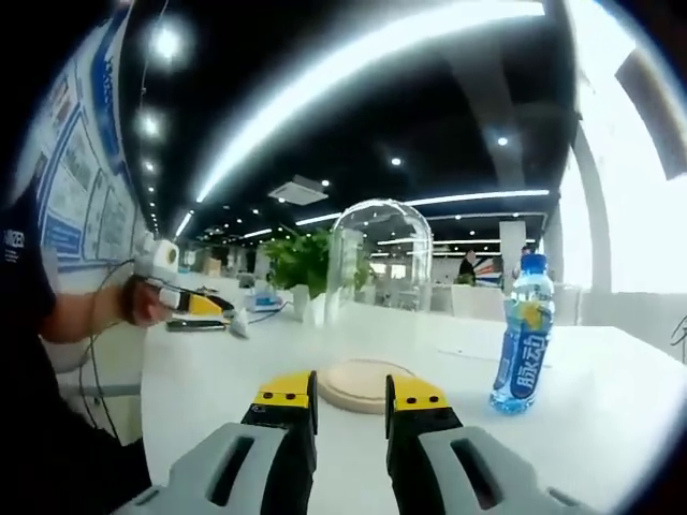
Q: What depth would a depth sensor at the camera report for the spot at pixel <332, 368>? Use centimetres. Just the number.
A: 33
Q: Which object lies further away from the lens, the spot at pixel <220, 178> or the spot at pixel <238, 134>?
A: spot at pixel <220, 178>
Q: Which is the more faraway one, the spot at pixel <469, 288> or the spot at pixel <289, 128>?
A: spot at pixel <289, 128>
